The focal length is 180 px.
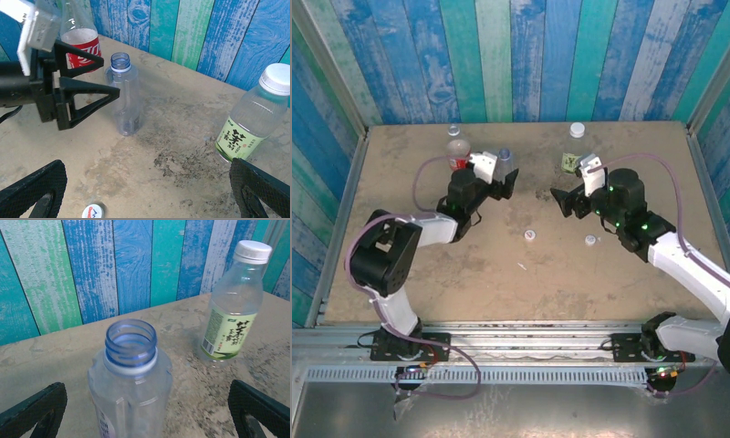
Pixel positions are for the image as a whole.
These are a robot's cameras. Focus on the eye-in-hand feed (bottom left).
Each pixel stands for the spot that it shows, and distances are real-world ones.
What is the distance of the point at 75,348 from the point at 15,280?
0.541 feet

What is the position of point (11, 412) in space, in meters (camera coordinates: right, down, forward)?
(-0.049, 0.030, 0.064)

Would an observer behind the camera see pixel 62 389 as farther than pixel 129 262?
No

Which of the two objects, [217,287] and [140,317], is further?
[140,317]

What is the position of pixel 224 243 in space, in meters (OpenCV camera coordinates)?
(0.238, -0.258, 0.531)

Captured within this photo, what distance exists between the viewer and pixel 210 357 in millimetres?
301

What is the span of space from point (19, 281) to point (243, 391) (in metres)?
0.389

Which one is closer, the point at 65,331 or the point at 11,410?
the point at 11,410

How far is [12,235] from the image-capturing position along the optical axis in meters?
0.289

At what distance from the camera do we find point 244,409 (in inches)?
3.14

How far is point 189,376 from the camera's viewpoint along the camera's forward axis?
11.91 inches

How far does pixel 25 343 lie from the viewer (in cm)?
35.4

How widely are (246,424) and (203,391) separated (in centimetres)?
21.2

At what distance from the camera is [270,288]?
0.657 metres

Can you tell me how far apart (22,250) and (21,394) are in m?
0.240

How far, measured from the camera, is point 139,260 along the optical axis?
16.68 inches

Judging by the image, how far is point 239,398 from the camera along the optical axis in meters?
0.084
